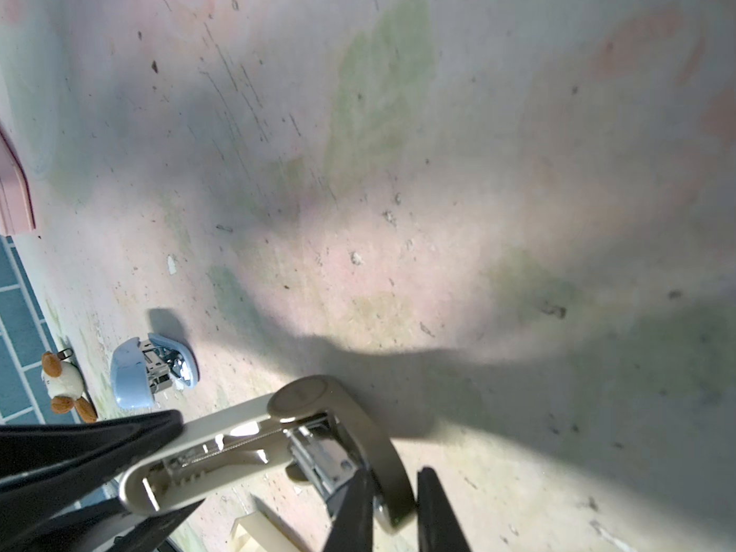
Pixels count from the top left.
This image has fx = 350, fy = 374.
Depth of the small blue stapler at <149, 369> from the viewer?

221mm.

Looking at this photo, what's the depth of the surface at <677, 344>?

66mm.

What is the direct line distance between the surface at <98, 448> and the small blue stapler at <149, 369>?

114mm.

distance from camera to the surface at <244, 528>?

217mm.

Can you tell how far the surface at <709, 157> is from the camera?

57mm.

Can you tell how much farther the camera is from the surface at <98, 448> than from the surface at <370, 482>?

28mm.

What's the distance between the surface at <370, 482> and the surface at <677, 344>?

73mm.

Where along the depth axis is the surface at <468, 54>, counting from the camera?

78mm.

